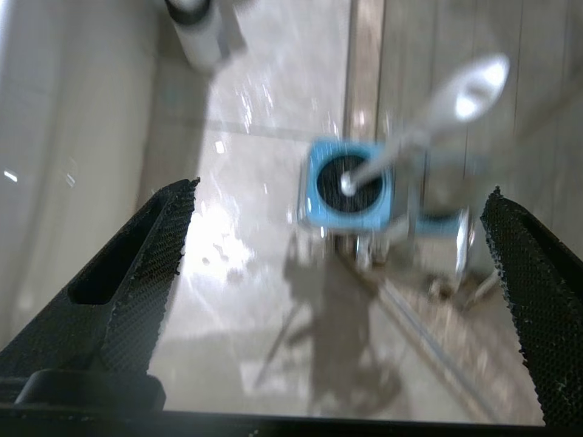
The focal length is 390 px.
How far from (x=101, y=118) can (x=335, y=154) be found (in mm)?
259

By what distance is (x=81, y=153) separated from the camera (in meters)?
0.389

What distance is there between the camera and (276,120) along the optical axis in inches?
24.26

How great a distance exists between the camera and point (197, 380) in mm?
590

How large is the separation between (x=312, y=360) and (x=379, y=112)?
0.392m

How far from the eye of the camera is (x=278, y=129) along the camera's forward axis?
0.616 metres

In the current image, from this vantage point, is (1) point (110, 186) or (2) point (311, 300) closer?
(1) point (110, 186)

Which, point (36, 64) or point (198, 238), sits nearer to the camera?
point (36, 64)

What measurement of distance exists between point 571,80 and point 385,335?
534mm

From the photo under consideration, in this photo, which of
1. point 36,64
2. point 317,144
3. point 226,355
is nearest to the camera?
point 36,64

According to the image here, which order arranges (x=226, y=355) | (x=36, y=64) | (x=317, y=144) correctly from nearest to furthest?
(x=36, y=64)
(x=317, y=144)
(x=226, y=355)

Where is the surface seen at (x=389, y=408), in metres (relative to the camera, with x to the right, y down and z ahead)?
(0.154, 0.298, 0.608)

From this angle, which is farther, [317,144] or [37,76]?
[317,144]

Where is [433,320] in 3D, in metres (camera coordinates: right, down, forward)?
(0.211, 0.152, 0.576)

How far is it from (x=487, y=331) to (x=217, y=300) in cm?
42.3

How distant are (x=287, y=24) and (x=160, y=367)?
0.564m

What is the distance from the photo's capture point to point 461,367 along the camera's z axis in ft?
1.887

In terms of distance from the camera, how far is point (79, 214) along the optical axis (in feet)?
1.322

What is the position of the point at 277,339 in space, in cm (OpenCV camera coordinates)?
(-2.2, 18.7, 60.5)

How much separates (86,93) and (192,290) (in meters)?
0.315

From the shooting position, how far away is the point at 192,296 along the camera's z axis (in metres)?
0.596

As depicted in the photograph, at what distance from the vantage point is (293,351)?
0.605 m

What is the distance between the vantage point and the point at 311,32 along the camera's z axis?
24.68 inches
